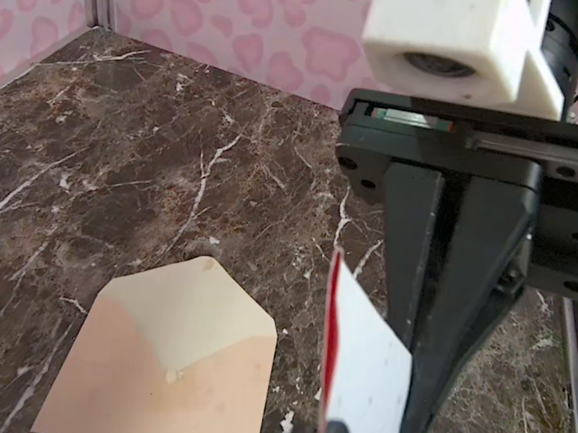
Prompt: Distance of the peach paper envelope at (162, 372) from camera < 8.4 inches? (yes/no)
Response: No

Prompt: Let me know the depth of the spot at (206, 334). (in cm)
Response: 47.6 centimetres

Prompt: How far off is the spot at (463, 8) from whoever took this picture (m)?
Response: 0.104 metres

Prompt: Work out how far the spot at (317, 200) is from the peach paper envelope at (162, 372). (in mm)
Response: 250 millimetres

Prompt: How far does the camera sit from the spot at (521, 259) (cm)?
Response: 18.0 centimetres

